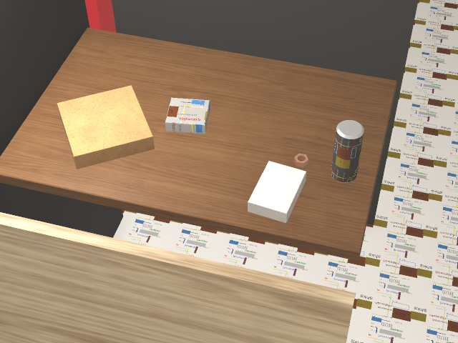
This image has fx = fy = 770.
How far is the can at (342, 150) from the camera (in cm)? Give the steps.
Real size ≈ 5.1 cm
Opposite edges: (333, 149), (360, 153)
Size in the image = sqrt((360 - 333)^2 + (153 - 149)^2) = 27 px
Depth = focal length * real size / size in the image = 770 * 5.1 / 27 = 145.4 cm
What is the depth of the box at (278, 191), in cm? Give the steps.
Real size ≈ 8.6 cm
Opposite edges: (258, 182), (296, 200)
Size in the image = sqrt((296 - 258)^2 + (200 - 182)^2) = 42 px
Depth = focal length * real size / size in the image = 770 * 8.6 / 42 = 157.7 cm
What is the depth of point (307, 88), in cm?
177.3
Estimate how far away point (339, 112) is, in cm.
171.6
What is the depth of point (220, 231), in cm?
245.9
